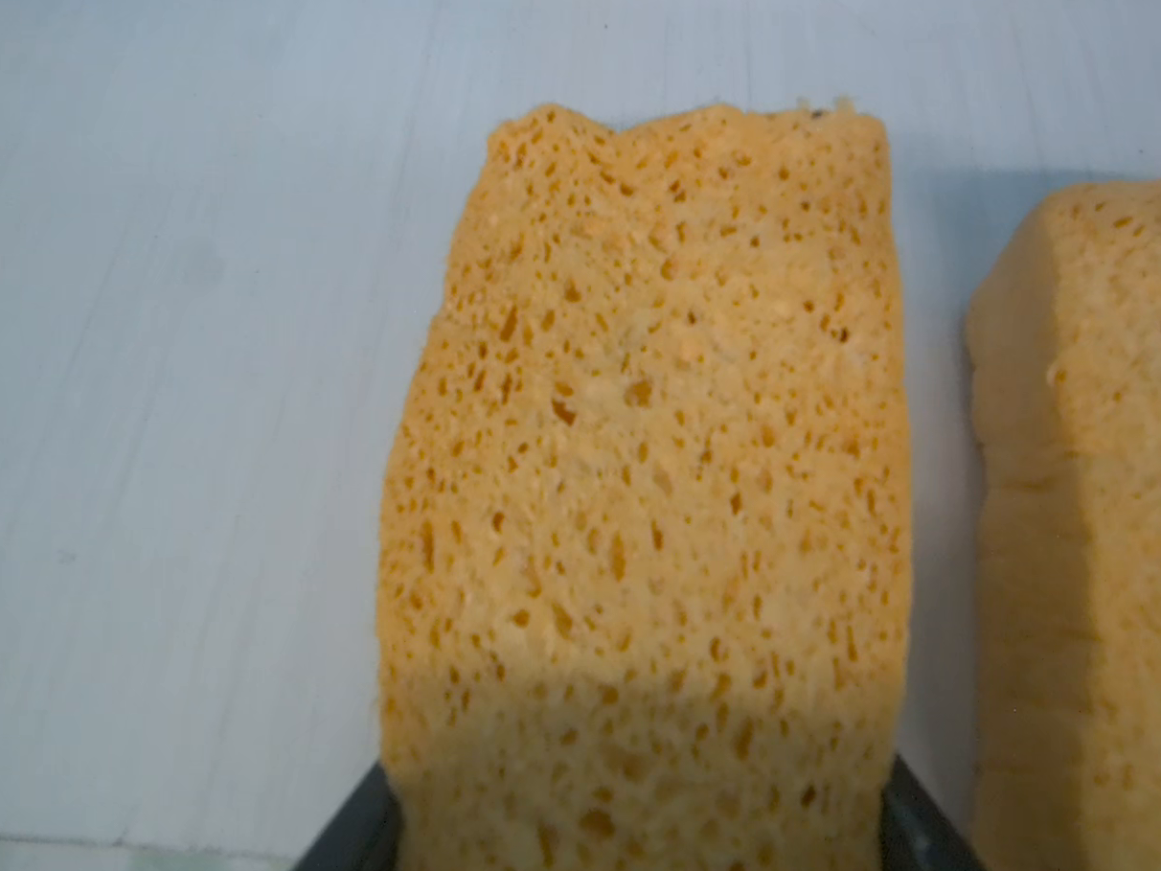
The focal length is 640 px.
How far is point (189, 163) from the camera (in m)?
0.159
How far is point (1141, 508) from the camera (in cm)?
8.9
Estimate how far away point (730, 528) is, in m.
0.078
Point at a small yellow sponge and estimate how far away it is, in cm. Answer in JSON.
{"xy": [645, 509], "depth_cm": 7.9}
